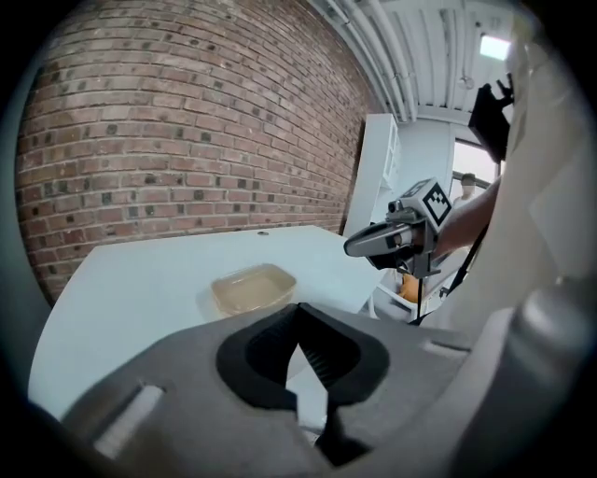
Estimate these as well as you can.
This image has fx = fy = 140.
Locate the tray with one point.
(251, 288)
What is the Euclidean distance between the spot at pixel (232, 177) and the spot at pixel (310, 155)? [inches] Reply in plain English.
They're about 21.4 inches apart.
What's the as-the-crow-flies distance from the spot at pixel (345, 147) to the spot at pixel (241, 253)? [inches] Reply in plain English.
I get 49.5 inches.
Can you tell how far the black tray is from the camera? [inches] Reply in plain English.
This image doesn't seem to have a black tray in it.
